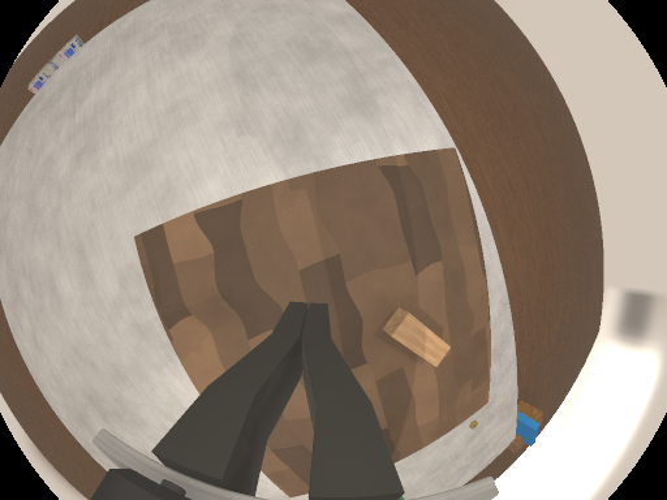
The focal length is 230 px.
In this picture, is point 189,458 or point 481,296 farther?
point 481,296

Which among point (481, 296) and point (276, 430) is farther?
point (481, 296)

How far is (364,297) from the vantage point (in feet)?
0.785

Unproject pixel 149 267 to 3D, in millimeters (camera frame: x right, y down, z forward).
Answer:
(-191, 18, 186)

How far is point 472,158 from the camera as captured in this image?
3.632 feet

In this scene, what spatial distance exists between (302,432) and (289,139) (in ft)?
1.137

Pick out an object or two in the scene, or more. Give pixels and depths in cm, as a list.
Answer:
- block (416, 336): 23.1 cm

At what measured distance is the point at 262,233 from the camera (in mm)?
214

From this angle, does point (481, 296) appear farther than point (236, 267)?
Yes

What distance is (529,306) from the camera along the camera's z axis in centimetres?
130.4

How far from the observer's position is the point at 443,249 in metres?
0.262

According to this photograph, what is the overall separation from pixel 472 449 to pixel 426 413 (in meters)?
0.281

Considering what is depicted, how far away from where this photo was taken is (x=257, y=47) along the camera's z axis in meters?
0.200

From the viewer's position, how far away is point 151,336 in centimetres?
18.6

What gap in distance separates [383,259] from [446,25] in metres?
2.253

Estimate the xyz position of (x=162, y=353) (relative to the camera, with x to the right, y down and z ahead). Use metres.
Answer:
(-0.191, 0.115, 0.189)

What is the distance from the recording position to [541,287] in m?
1.345

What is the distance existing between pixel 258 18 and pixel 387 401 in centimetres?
55.8
